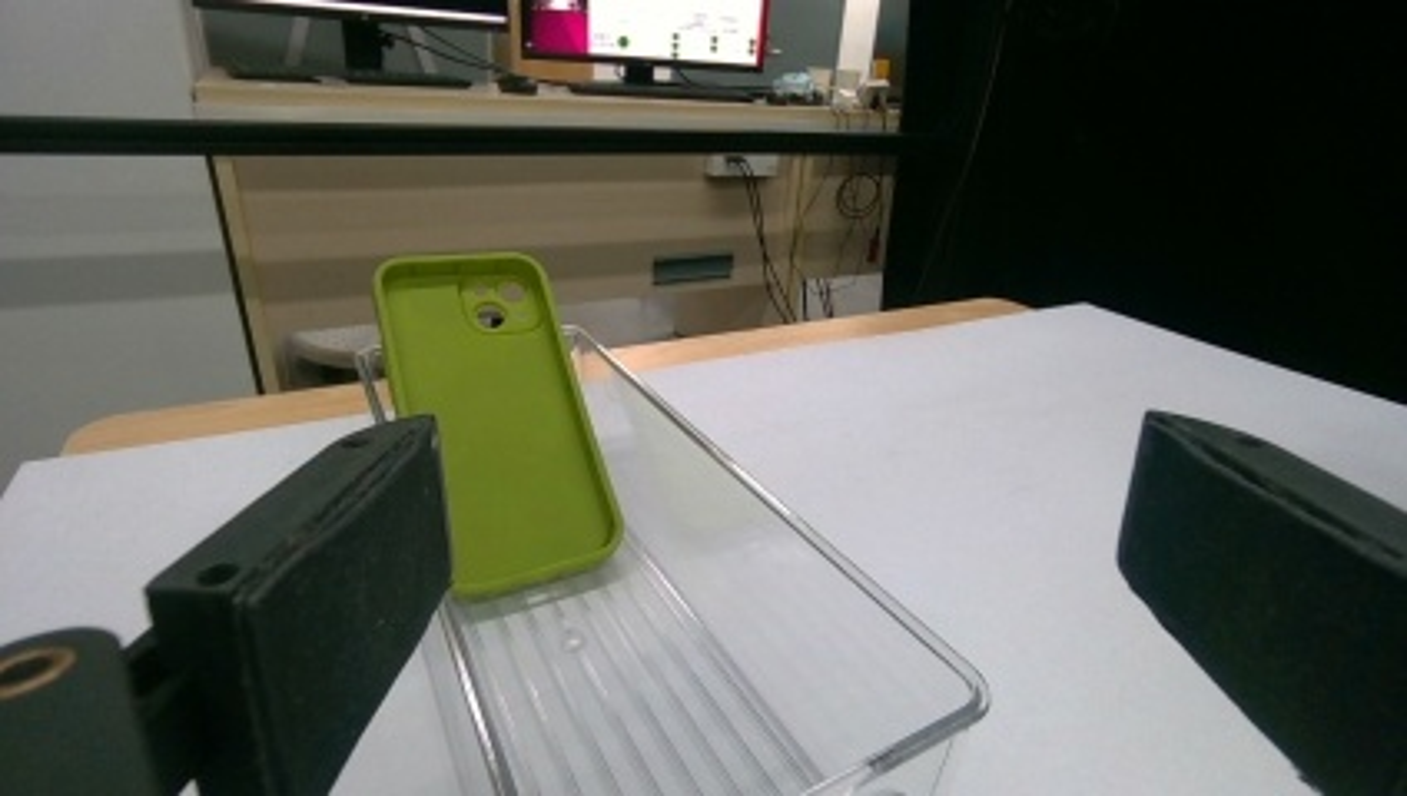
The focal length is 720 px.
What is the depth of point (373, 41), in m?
1.60
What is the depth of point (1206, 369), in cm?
55.2
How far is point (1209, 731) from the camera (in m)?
0.24
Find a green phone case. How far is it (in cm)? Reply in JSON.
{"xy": [482, 373], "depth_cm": 31.1}
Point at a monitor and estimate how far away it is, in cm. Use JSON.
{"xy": [638, 34], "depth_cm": 171.1}
